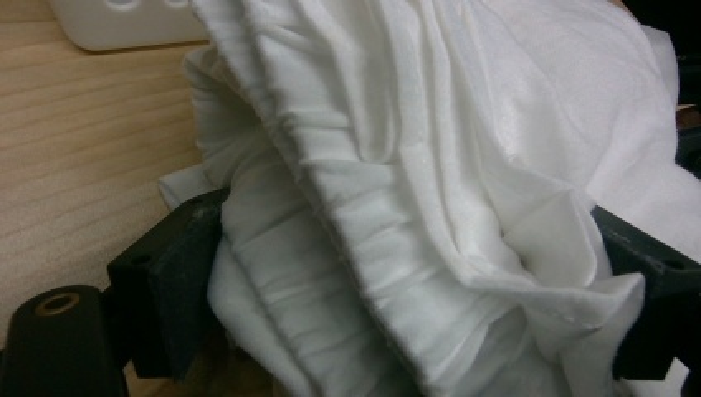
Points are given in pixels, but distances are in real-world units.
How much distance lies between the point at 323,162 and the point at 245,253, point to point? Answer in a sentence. distance from the point at 323,162 to the point at 245,253 is roughly 0.027 m
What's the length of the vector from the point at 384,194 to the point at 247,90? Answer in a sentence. In the real scene, the point at 384,194 and the point at 247,90 are separated by 0.031 m, point to point.
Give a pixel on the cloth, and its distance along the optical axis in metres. 430,149, 0.063 m
